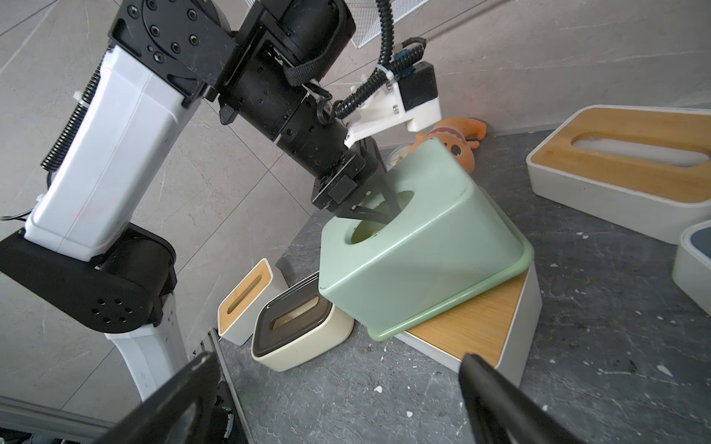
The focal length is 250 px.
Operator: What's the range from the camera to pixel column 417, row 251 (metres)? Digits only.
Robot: 0.221
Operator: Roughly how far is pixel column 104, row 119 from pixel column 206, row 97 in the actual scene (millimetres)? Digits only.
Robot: 71
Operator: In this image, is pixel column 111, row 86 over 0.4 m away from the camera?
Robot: no
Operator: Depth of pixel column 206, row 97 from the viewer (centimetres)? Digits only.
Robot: 19.9
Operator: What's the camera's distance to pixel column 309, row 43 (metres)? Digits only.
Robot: 0.192
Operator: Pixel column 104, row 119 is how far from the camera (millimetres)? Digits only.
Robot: 182
